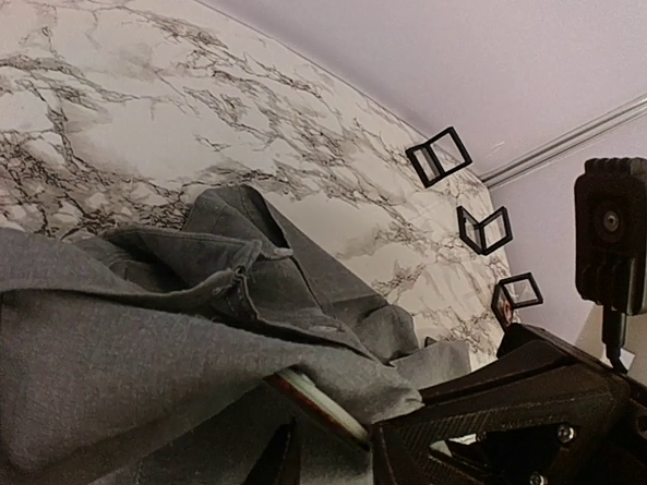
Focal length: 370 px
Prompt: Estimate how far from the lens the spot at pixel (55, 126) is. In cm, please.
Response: 21.4cm

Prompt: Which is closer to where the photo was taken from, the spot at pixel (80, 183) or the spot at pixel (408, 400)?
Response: the spot at pixel (408, 400)

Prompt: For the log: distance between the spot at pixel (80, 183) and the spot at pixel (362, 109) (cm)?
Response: 41.2cm

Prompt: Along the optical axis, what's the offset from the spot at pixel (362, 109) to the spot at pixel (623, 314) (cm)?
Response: -41.8cm

